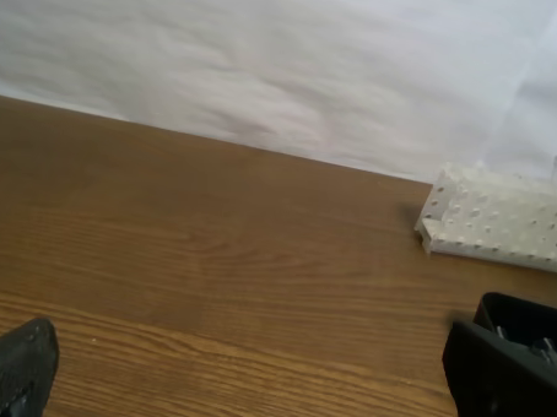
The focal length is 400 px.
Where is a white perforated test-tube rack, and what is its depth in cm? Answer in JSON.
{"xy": [514, 220], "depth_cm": 43.9}
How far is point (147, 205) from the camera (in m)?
0.450
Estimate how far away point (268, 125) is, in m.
0.622
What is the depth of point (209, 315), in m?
0.326
